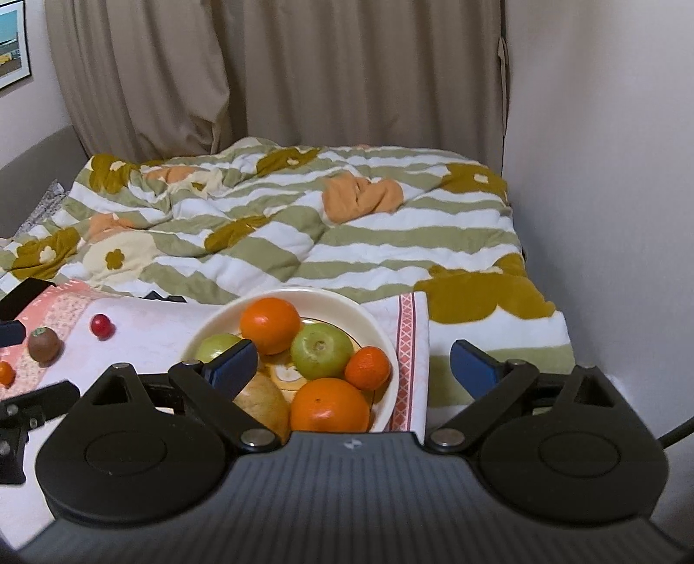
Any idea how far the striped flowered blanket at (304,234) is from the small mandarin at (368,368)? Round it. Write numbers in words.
Twenty-two inches.

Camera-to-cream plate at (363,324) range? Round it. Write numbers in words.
Eleven inches.

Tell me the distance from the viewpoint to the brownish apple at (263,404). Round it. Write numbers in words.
Eight inches.

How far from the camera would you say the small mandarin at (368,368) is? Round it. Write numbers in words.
Nine inches.

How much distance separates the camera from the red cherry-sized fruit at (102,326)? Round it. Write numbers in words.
Twelve inches.

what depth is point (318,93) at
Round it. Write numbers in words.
Forty-seven inches.

